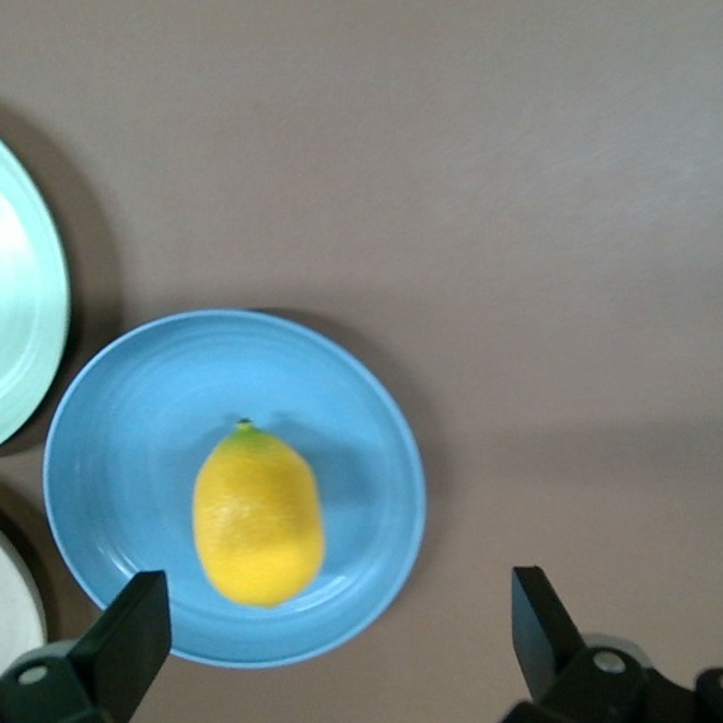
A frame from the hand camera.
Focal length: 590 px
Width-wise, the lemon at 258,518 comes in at 6.0 cm.
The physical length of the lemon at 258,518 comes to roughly 9.0 cm.
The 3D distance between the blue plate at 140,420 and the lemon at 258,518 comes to 9.2 cm.
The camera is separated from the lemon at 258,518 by 26.4 cm.
